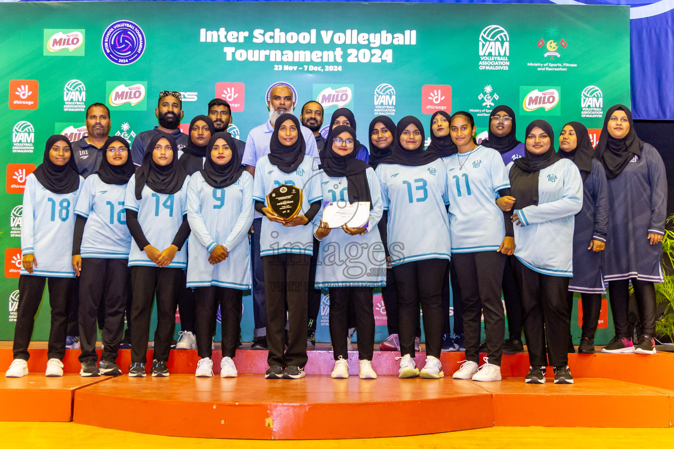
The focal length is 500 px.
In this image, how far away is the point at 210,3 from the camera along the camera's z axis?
5.43 metres

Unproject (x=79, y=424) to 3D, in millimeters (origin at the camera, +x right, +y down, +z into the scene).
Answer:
(-1577, 1226, 3057)

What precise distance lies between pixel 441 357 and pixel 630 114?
2610 millimetres

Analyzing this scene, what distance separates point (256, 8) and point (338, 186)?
9.40 ft

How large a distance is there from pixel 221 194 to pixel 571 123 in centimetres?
289

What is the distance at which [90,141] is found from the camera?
4539 mm

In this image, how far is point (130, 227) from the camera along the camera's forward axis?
3.69 meters

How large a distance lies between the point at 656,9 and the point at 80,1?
6.37 meters

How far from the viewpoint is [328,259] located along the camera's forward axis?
3.61m

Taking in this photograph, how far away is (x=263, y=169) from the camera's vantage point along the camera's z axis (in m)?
3.72

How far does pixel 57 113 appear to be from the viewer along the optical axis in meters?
5.42

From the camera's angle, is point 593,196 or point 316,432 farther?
point 593,196

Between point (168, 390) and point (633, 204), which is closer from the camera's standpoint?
point (168, 390)

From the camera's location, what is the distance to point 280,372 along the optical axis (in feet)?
11.7

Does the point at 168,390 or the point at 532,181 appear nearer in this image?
the point at 168,390

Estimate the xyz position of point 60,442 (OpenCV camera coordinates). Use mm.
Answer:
(-1487, 1171, 2686)

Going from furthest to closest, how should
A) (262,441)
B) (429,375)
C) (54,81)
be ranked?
1. (54,81)
2. (429,375)
3. (262,441)

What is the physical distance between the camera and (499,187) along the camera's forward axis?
3.69m

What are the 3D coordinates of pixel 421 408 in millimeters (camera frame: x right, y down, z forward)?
(482, 1056, 2865)

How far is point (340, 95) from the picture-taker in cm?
546

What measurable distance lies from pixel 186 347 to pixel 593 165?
12.0ft

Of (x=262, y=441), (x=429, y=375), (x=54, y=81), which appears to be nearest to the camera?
(x=262, y=441)

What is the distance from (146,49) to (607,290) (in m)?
5.55
